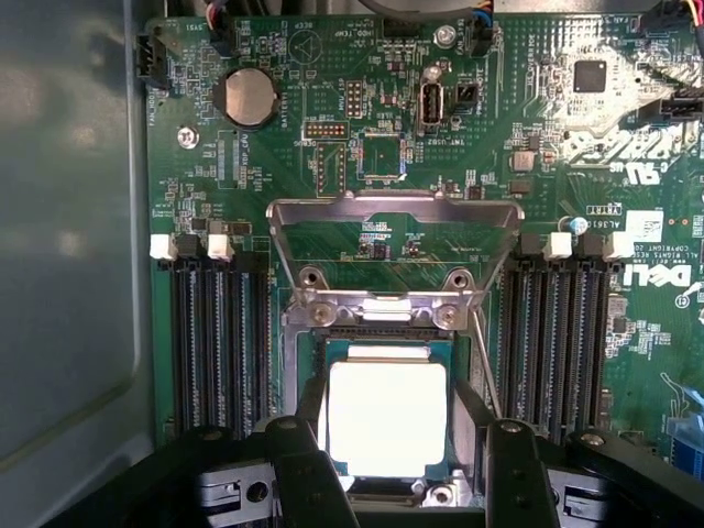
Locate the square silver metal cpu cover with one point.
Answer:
(395, 208)

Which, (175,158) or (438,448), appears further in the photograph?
(175,158)

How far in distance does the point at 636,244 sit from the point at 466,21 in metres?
0.101

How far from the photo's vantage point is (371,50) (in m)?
0.155

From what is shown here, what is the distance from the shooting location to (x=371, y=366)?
0.142 m

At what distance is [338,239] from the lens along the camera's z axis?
0.531ft

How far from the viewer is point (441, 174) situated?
0.517 ft

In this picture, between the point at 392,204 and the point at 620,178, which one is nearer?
the point at 392,204

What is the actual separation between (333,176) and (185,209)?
0.058m

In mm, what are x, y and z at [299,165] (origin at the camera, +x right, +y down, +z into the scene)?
(-19, -38, 160)

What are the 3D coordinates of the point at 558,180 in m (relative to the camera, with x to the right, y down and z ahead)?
(0.075, -0.032, 0.156)

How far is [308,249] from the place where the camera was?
163 millimetres

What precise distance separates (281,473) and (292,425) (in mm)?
22

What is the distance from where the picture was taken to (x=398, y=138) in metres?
0.157

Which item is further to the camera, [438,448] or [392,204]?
[438,448]

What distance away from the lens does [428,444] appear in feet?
0.460

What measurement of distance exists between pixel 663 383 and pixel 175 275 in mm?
187

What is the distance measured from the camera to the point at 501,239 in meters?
0.159

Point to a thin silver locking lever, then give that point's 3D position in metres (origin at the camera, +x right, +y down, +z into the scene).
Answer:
(482, 352), at (0.046, 0.029, 0.151)
